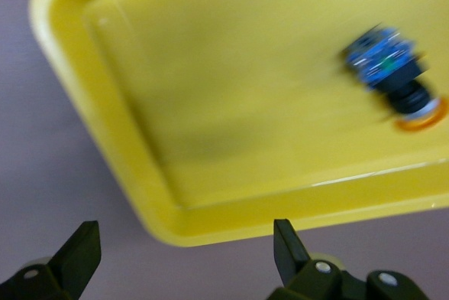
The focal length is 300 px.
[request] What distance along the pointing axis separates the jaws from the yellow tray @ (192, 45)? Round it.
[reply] Around 8 centimeters to go.
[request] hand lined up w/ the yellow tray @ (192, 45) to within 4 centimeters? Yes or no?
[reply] No
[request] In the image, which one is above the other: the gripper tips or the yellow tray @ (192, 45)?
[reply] In the image, the yellow tray @ (192, 45) is above the gripper tips.
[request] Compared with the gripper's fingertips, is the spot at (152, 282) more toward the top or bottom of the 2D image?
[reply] The spot at (152, 282) is closer to the bottom edge than the gripper's fingertips.
